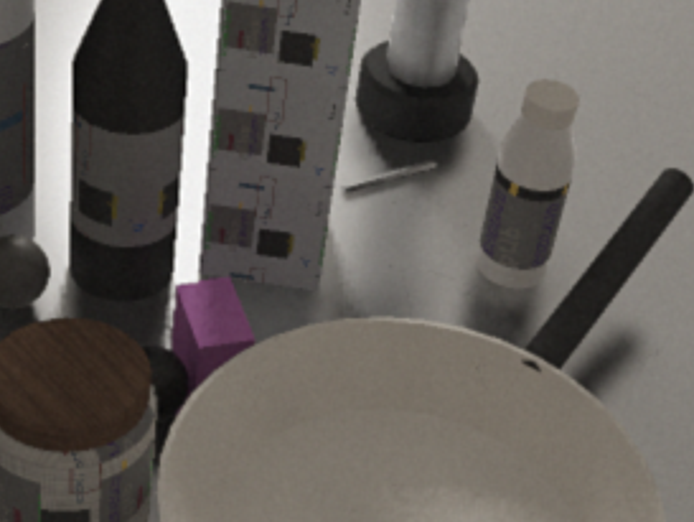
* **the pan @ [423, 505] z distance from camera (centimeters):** 80.1
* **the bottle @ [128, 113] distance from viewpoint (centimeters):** 81.0
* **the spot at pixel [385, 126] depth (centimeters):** 103.5
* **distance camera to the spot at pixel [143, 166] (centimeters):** 83.5
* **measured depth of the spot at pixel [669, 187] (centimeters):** 91.4
